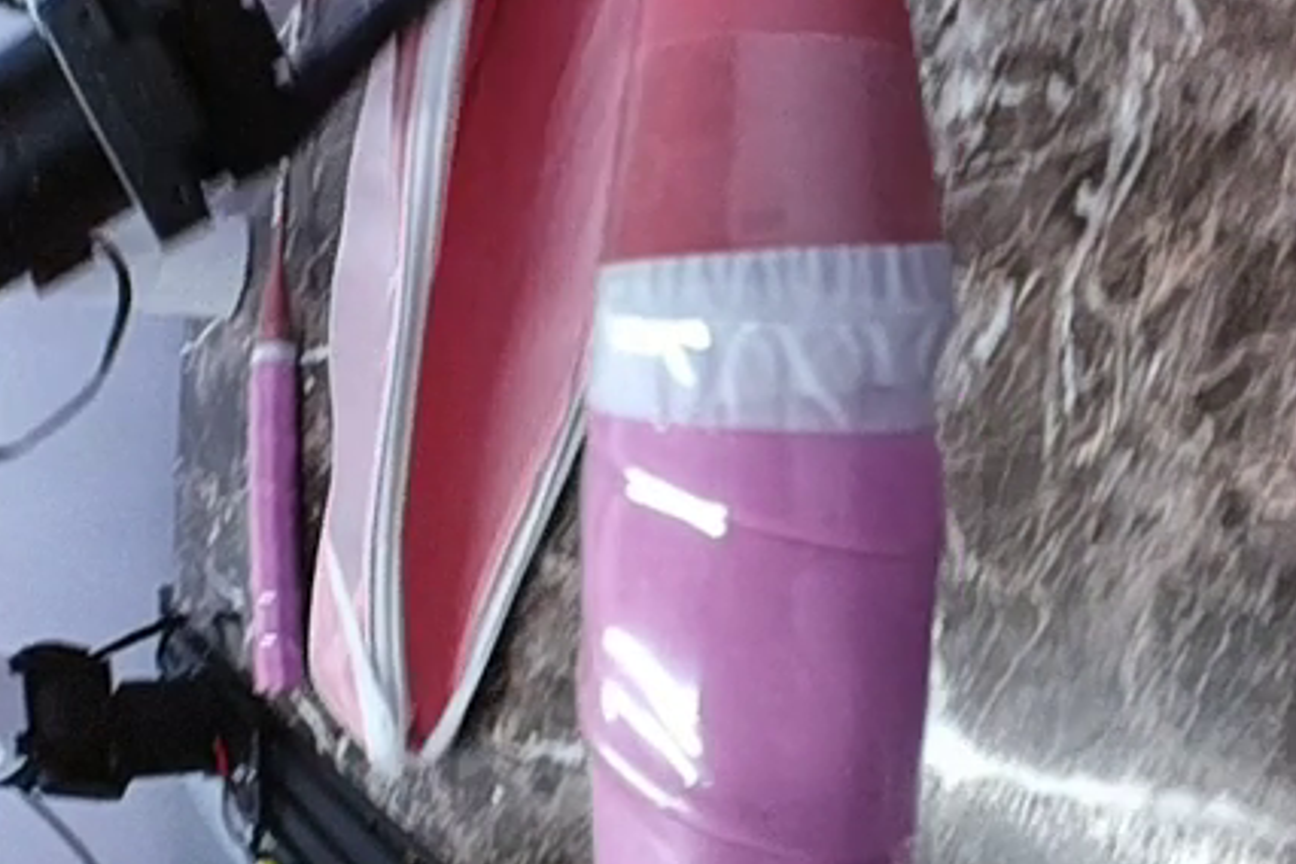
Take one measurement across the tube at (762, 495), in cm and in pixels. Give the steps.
Actual size ≈ 2.1 cm
Edge pixels: (585, 489), (940, 503)
Size in the image = sqrt((940 - 585)^2 + (503 - 489)^2) = 355 px
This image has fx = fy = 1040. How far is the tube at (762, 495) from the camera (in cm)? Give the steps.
Depth = focal length * actual size / size in the image = 1040 * 2.1 / 355 = 6.2 cm
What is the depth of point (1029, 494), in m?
0.190
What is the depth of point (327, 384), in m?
0.457
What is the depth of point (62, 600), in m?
0.689
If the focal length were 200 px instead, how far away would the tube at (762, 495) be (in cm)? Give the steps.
Depth = focal length * actual size / size in the image = 200 * 2.1 / 355 = 1.2 cm
